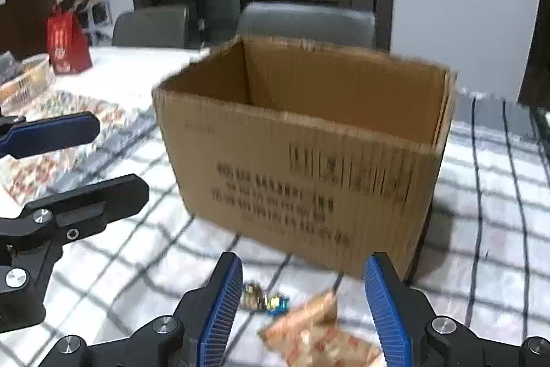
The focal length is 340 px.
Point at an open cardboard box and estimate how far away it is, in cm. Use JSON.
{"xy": [310, 142], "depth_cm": 21.4}
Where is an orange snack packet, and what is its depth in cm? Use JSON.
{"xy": [326, 346], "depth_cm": 20.8}
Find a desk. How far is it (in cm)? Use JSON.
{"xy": [508, 230], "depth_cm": 32.3}
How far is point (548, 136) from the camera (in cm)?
47.1
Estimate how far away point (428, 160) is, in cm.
18.6
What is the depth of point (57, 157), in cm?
46.0
